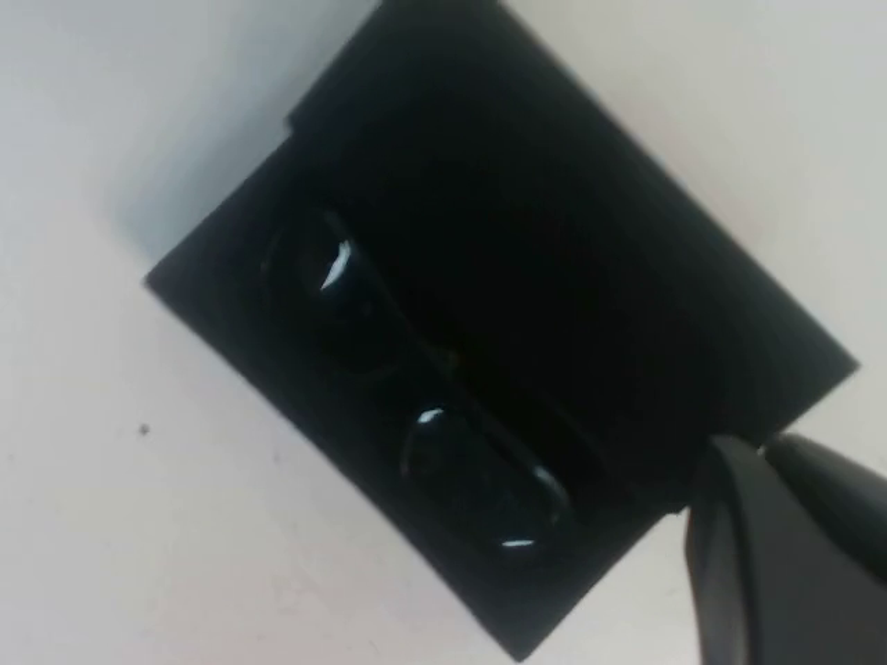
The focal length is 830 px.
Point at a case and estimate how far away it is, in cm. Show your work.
Pixel: (584, 236)
Endpoints: (335, 464), (648, 157)
Apparent size = √((648 − 335)² + (464 − 157)²) = 438 px
Actual size ≈ 13.1 cm
Depth = focal length × actual size / apparent size = 830 × 13.1 / 438 = 24.8 cm
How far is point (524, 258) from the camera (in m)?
0.251
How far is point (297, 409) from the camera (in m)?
0.260
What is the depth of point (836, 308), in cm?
29.0
